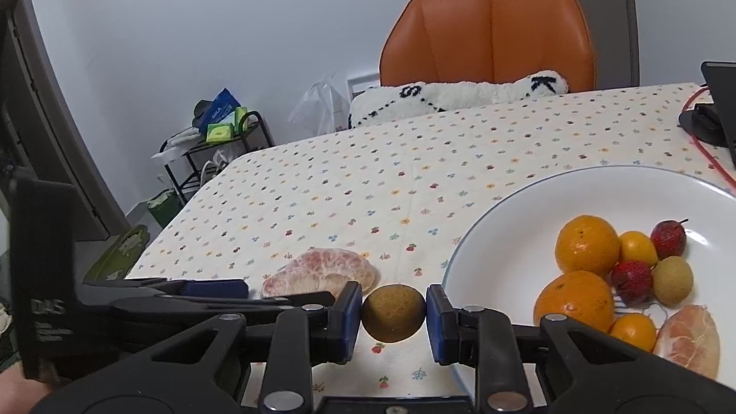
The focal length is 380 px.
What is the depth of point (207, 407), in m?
0.05
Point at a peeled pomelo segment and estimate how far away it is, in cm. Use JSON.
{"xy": [687, 341], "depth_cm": 12.8}
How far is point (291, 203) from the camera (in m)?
0.39
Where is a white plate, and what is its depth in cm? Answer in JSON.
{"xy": [503, 262], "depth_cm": 21.7}
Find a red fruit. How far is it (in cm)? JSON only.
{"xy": [630, 278], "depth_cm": 17.2}
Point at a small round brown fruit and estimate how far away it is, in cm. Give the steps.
Pixel: (392, 308)
Opposite edges: (393, 284), (393, 342)
Size in the image = 342 - 284 = 58 px
Physical size ~ 2.0 cm
Depth = focal length * physical size / size in the image = 380 * 2.0 / 58 = 13.1 cm
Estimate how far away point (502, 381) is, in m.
0.06
